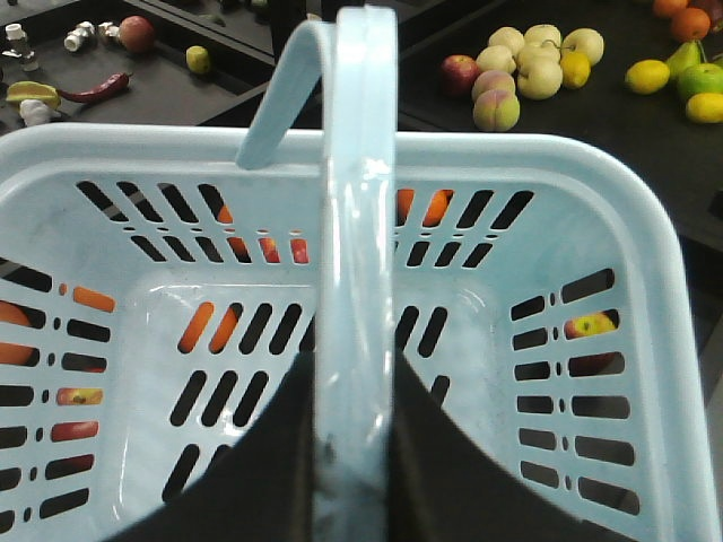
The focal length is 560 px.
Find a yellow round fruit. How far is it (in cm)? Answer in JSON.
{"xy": [646, 76], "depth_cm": 108.9}
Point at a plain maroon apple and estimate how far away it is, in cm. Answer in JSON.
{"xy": [460, 70], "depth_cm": 111.2}
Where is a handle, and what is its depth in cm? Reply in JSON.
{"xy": [355, 53], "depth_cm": 10.5}
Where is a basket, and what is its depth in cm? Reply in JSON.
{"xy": [147, 277], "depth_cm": 34.0}
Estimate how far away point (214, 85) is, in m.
1.243
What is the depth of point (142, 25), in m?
1.320
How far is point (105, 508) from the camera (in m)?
0.303
